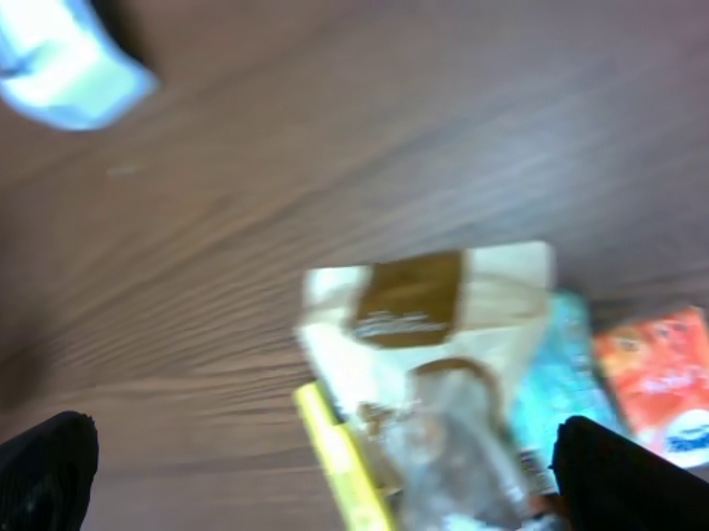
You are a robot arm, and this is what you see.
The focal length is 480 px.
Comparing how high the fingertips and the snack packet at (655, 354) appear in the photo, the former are lower.
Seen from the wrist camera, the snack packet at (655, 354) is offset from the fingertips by 6 inches to the right.
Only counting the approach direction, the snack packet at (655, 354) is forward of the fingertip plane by 5 inches.
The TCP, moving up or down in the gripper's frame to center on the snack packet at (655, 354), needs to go 3 inches down.
